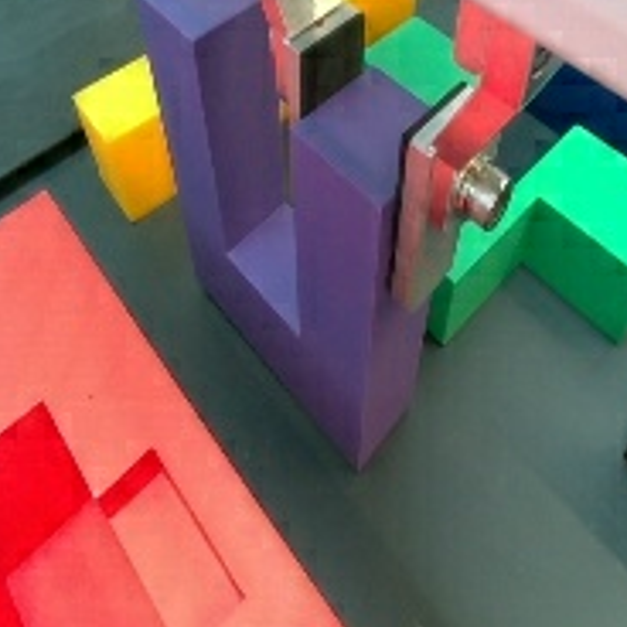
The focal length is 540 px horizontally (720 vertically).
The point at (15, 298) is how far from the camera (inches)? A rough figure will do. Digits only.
7
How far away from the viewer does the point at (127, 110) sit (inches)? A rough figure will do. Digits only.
10
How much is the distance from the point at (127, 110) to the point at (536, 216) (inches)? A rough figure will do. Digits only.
7
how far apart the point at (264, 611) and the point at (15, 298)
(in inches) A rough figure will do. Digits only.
4
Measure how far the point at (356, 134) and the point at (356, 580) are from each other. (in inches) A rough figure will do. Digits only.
4
